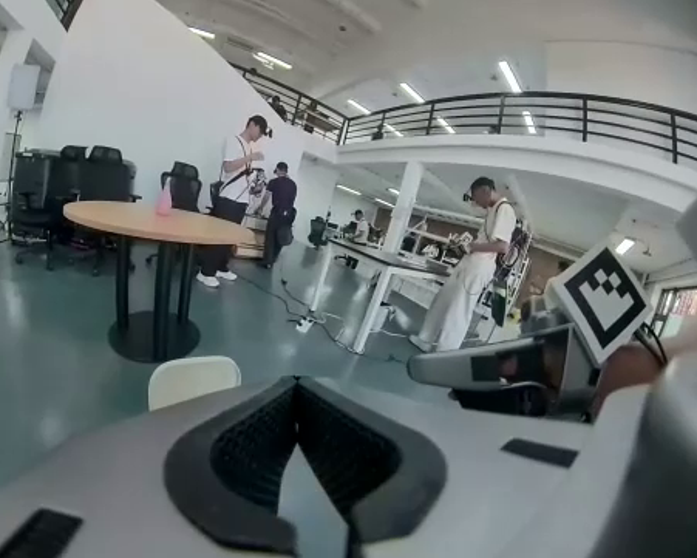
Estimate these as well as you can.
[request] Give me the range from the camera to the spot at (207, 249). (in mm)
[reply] About 1877 mm
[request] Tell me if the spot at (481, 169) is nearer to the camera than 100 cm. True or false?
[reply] False
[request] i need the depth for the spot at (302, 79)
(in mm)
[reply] About 6101 mm
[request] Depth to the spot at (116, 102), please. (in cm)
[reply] About 142.8 cm
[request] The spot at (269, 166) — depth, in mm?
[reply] About 3027 mm
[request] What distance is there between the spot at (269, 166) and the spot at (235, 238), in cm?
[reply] About 266.2 cm
